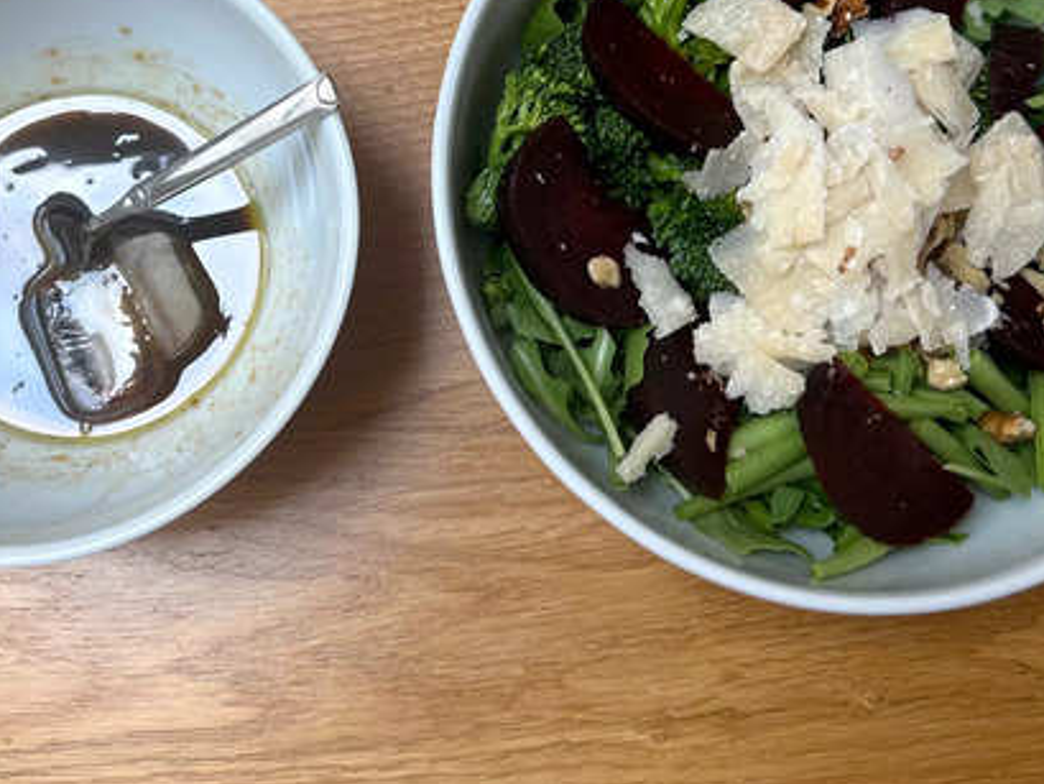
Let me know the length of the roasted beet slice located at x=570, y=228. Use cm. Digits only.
4.9
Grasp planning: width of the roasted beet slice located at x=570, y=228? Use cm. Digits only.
2.9
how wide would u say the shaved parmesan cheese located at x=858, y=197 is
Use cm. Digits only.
7.5
